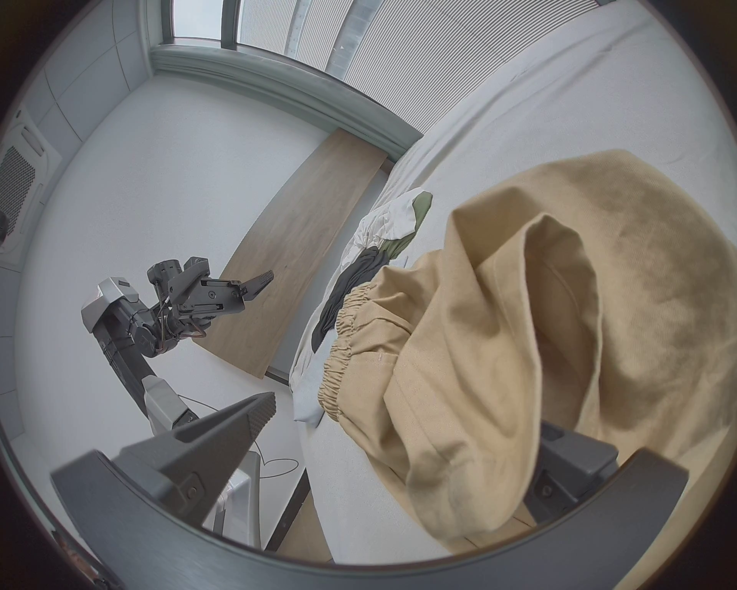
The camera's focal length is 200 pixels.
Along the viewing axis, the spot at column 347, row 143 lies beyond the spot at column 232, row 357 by 30.7 centimeters.
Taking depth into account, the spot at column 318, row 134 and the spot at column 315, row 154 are 29.3 centimeters apart.
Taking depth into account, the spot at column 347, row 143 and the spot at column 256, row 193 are 65.0 centimeters apart.
